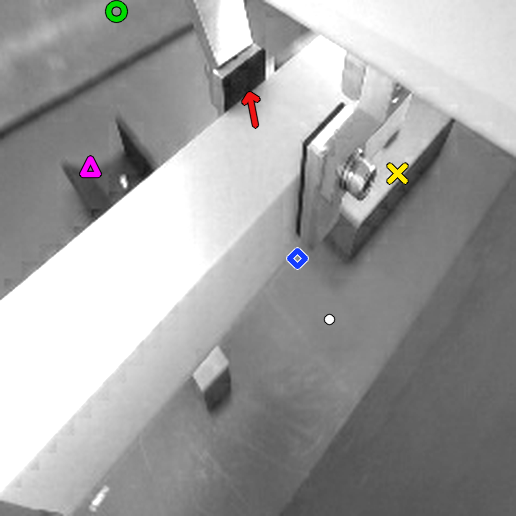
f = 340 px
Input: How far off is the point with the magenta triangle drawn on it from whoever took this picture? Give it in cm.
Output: 47.1
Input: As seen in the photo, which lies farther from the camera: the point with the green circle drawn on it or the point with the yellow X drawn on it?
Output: point with the green circle drawn on it
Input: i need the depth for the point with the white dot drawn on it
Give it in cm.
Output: 37.3
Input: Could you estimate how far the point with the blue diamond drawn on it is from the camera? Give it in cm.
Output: 40.8
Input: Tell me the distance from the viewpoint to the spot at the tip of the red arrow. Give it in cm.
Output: 15.0
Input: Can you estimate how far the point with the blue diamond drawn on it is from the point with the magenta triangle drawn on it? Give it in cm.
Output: 30.2
